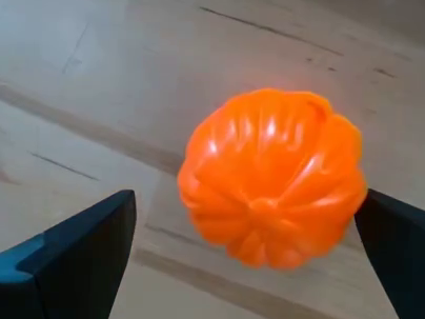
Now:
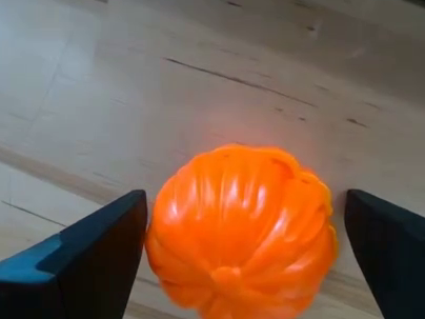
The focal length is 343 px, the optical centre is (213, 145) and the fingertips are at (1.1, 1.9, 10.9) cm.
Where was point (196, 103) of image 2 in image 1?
[228, 53]
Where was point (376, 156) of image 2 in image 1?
[402, 106]
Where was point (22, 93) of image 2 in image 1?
[53, 43]
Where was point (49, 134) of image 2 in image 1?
[79, 84]
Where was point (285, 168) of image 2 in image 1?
[319, 110]
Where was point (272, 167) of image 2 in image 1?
[308, 108]
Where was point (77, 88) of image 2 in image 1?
[109, 38]
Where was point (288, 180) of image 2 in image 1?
[323, 120]
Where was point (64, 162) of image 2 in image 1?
[93, 113]
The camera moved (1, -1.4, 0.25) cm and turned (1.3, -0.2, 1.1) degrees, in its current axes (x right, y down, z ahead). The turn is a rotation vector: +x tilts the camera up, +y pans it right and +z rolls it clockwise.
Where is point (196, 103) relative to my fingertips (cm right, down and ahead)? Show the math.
Match in image 1: (228, 53)
Lens distortion: small
With the camera's turn undone = (228, 53) rotated by (-1.3, 0.2, -1.1) degrees = (227, 61)
Shift in y = 61 - 103 = -42 px
Pixels from centre = 61 - 145 = -84 px
Depth = (focal length · move down - pixels from centre · move ahead) / shift = (343 · (-1.4) - (-84) · 0.25) / (-42) = (-480.2 - (-21)) / (-42) = -459.2 / (-42) = 10.9 cm
Right of the camera = (x - centre x) · depth / focal length = (196 - 213) · 10.9 / 343 = -0.5 cm
Down from the camera = (y - centre y) · depth / focal length = (103 - 145) · 10.9 / 343 = -1.3 cm
Offset = (right, down, depth) - fingertips = (-0.5, -1.3, 10.9) - (1.1, 1.9, 10.9) = (-1.6, -3.2, 0.0) cm
Between the fingers? no
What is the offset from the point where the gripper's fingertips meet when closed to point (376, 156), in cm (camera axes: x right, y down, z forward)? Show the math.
Match in image 1: (402, 106)
Lens distortion: small
With the camera's turn undone = (402, 106) rotated by (-1.3, 0.2, -1.1) degrees = (402, 110)
Shift in y = 110 - 156 = -46 px
Pixels from centre = 110 - 145 = -35 px
Depth = (focal length · move down - pixels from centre · move ahead) / shift = (343 · (-1.4) - (-35) · 0.25) / (-46) = (-480.2 - (-8.75)) / (-46) = -471.45 / (-46) = 10.2 cm
Right of the camera = (x - centre x) · depth / focal length = (376 - 213) · 10.2 / 343 = 4.8 cm
Down from the camera = (y - centre y) · depth / focal length = (156 - 145) · 10.2 / 343 = 0.3 cm
Offset = (right, down, depth) - fingertips = (4.8, 0.3, 10.2) - (1.1, 1.9, 10.9) = (3.7, -1.6, -0.7) cm
Between the fingers? maybe
